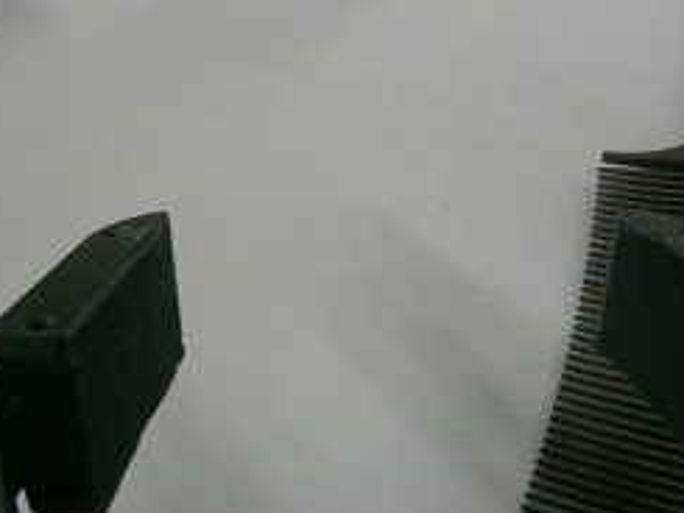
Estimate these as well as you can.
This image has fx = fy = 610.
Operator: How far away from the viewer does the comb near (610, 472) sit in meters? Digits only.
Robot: 0.133
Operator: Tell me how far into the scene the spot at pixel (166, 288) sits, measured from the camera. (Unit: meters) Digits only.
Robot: 0.097
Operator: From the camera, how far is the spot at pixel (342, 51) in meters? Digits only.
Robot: 0.228
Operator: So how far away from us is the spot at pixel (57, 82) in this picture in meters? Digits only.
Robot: 0.265
